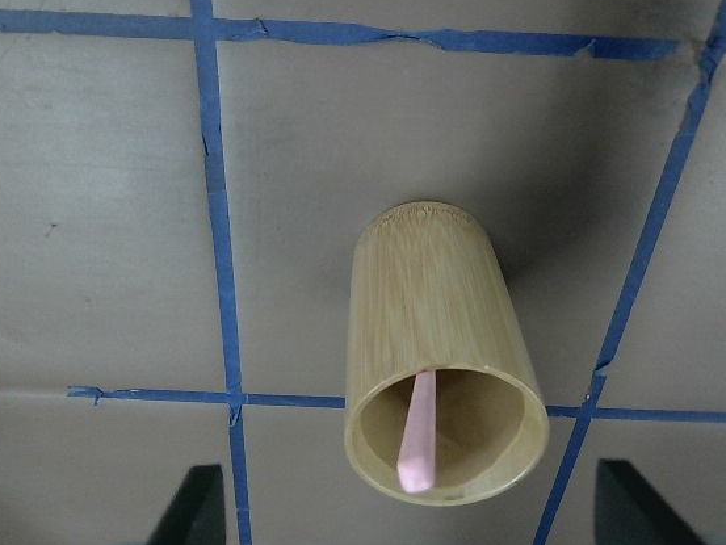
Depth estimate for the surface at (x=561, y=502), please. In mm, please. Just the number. 469
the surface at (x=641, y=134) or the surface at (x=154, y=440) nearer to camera surface at (x=641, y=134)
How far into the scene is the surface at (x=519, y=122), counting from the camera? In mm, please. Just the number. 298
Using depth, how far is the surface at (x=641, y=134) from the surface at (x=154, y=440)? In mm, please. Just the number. 369
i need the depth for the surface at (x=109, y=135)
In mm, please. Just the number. 306
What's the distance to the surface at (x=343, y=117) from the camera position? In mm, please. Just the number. 298
